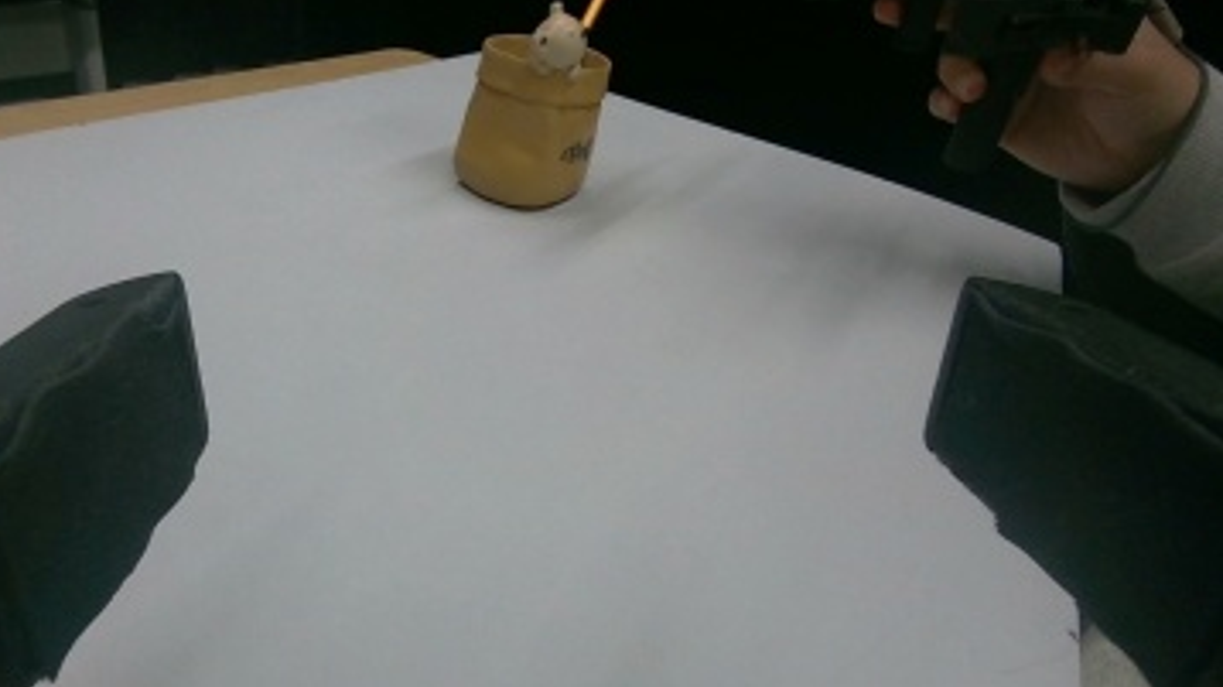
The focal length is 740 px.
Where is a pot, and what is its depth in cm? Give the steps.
Position in the image: (527, 124)
Opposite edges: (509, 207), (560, 5)
Size in pixels = sqrt((560 - 509)^2 + (207 - 5)^2) = 208 px
True size: about 10.6 cm
Distance = focal length * true size / size in pixels = 740 * 10.6 / 208 = 37.7 cm
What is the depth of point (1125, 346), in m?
0.067
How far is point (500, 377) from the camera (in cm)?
28.5
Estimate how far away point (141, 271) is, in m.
0.303
